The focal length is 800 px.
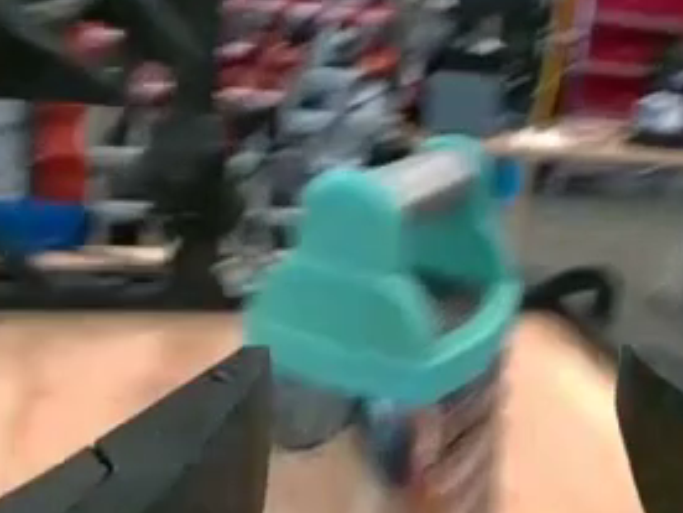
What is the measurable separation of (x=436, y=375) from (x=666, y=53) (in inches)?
202.96

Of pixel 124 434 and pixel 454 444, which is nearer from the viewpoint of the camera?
pixel 124 434

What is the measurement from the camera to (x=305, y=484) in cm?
28.3

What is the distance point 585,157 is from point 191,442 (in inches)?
100.47

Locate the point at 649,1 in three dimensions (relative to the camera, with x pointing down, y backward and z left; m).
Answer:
(-1.551, -4.761, -1.875)

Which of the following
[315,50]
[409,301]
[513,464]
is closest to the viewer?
[409,301]

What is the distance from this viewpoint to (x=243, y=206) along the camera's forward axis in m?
0.75

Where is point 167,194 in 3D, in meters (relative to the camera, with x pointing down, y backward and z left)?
(-0.054, -0.697, 0.151)

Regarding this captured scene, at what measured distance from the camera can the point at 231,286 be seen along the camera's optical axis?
77.3 centimetres

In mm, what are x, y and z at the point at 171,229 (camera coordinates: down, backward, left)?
(-26, -745, 156)

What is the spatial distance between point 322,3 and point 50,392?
1.88m

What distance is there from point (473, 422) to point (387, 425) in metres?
0.04

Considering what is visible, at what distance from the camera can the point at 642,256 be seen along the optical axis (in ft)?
13.27

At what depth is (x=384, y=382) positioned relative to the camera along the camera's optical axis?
0.25 meters

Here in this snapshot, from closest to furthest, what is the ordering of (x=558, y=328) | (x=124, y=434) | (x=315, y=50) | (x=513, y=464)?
(x=124, y=434)
(x=513, y=464)
(x=558, y=328)
(x=315, y=50)

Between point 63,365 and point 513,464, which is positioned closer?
point 513,464

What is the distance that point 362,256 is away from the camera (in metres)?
0.25

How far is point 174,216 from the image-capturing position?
72.8 cm

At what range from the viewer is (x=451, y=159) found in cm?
32.3

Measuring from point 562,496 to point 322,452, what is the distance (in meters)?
0.30

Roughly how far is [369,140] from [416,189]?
2.13 meters

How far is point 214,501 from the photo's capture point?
0.08m

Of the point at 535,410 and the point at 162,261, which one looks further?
the point at 162,261
